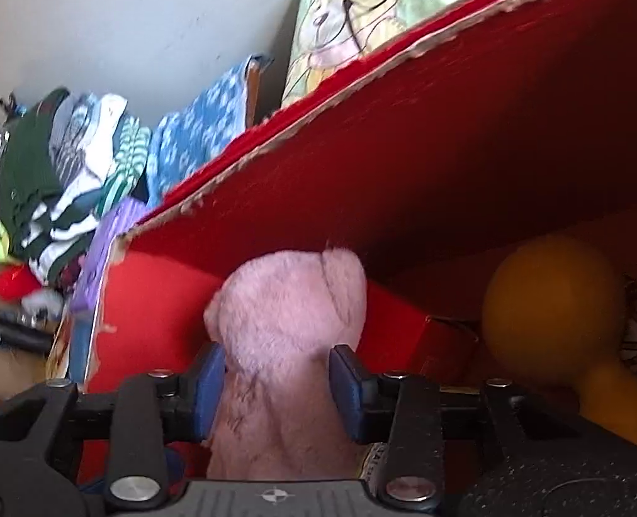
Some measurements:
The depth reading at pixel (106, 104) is 640 millimeters.
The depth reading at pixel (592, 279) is 138 millimeters.
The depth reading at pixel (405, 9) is 333 millimeters.
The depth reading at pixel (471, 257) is 231 millimeters.
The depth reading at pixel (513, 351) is 152 millimeters.
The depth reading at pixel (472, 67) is 118 millimeters.
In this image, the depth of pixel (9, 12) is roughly 542 millimeters.
